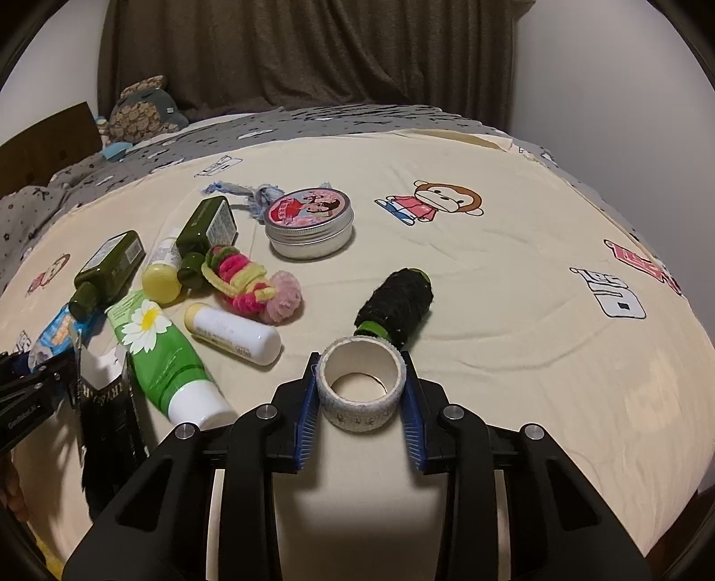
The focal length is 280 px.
How wide do my fingers need to spread to hold the tape roll near <358, 354>? Report lengths in centimeters. -> 3.2 cm
Give the depth of the small yellow bottle near <160, 283> relative to the camera. Report lengths in centimeters. -> 15.3 cm
dist the small yellow bottle near <160, 283> to the tape roll near <358, 354>? Report lengths in centimeters. -> 14.5 cm
